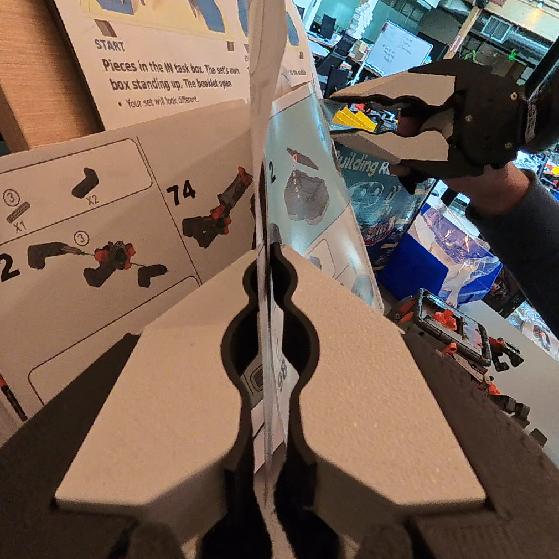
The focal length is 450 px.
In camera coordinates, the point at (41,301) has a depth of 5 inches.
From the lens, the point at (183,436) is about 3 inches away.
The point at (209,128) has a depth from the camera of 8 inches.
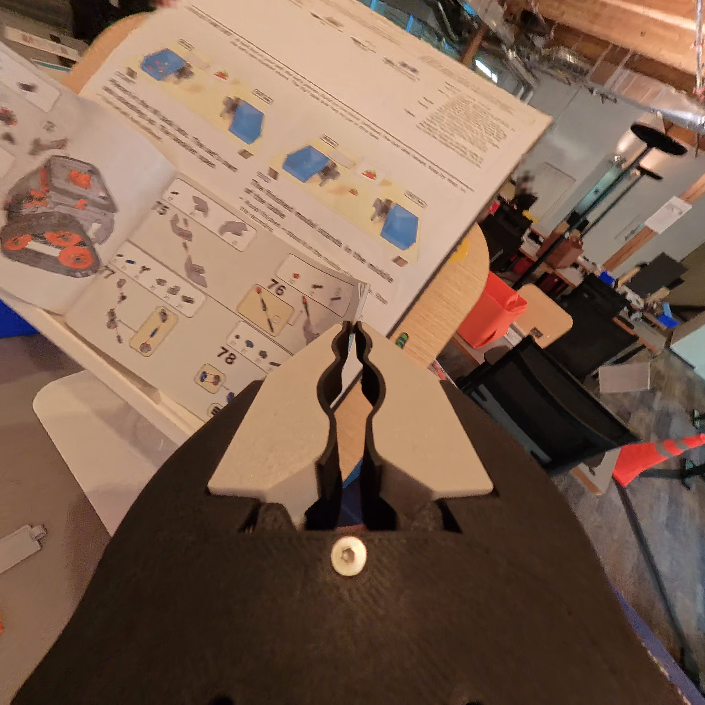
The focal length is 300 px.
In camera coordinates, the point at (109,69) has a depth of 8 inches.
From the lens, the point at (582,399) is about 39 inches away.
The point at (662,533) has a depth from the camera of 91 inches.
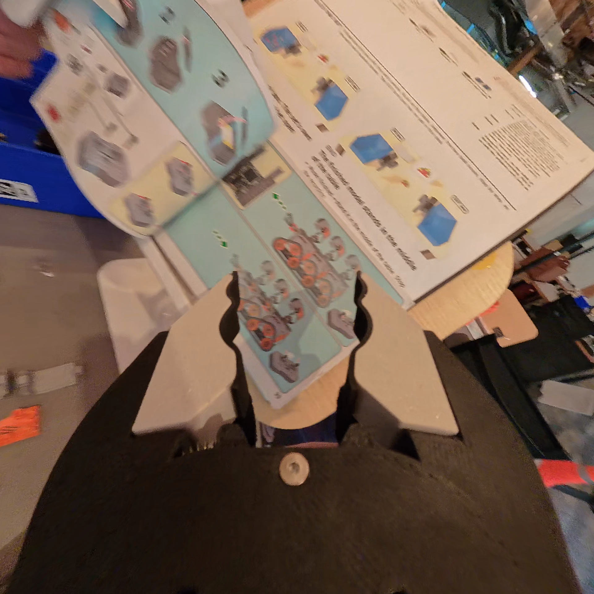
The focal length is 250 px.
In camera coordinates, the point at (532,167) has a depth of 8 inches.
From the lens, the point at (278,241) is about 8 inches away.
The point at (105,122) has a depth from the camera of 6 inches.
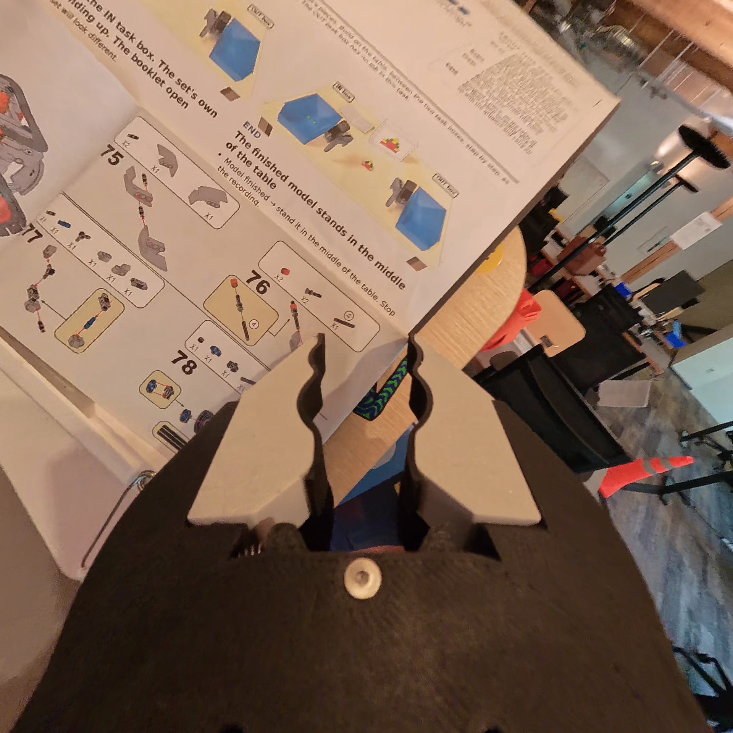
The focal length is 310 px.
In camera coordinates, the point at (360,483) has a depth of 8 inches.
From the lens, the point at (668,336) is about 162 inches away.
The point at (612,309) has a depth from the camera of 115 inches.
